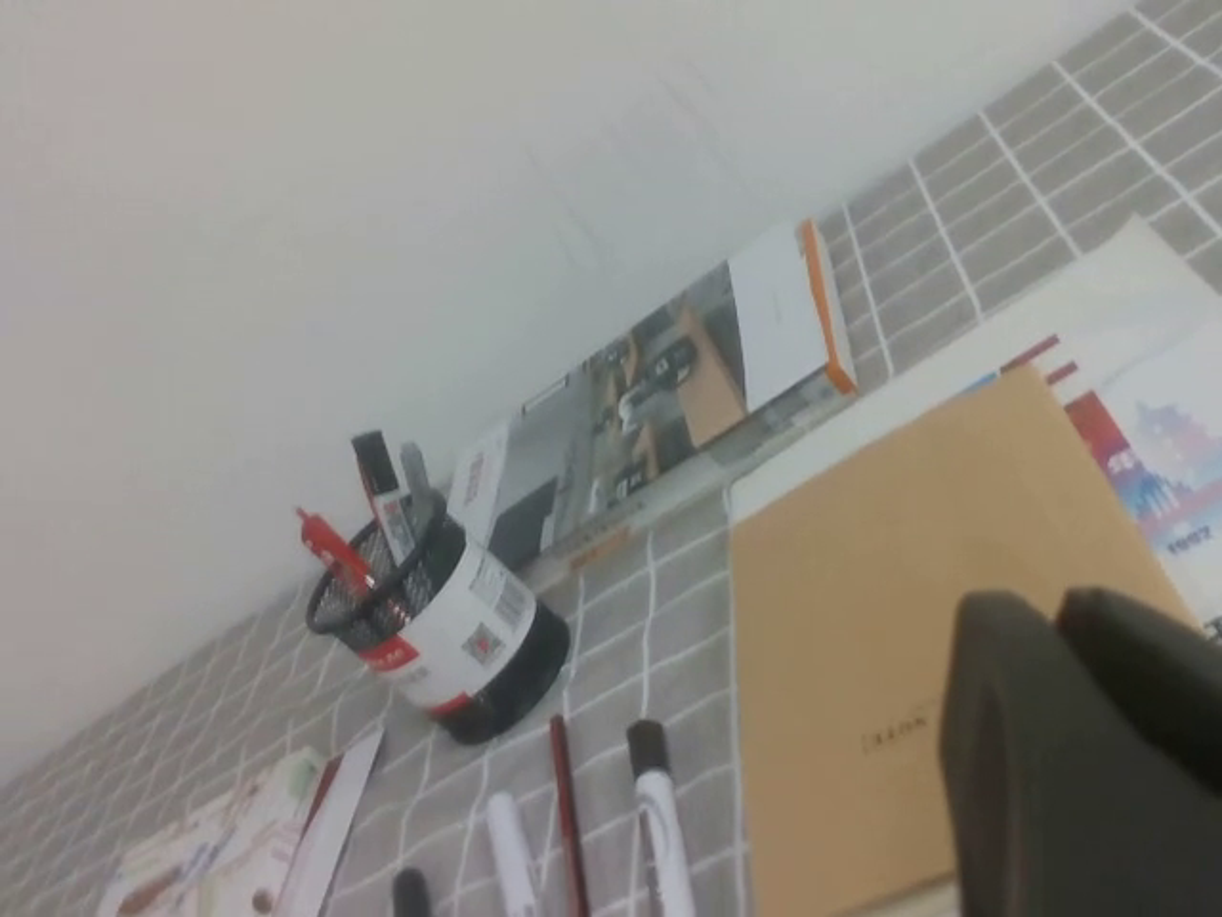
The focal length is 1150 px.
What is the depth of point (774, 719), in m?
0.39
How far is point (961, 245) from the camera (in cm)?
60.7
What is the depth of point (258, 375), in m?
0.87
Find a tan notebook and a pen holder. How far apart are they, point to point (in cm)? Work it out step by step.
Tan notebook: pixel (986, 495), depth ~ 40.8 cm
Pen holder: pixel (447, 625), depth ~ 53.6 cm
Difference across the image ~ 21.6 cm
Depth difference = 53.6 - 40.8 = 12.8 cm
Straight-line distance = sqrt(difference across the image**2 + depth difference**2) = sqrt(21.6**2 + 12.8**2) = 25.1 cm
